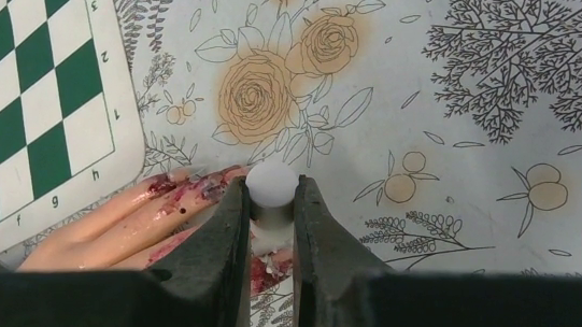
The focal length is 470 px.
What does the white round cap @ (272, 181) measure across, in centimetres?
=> 1.5 cm
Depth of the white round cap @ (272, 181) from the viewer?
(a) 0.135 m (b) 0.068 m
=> a
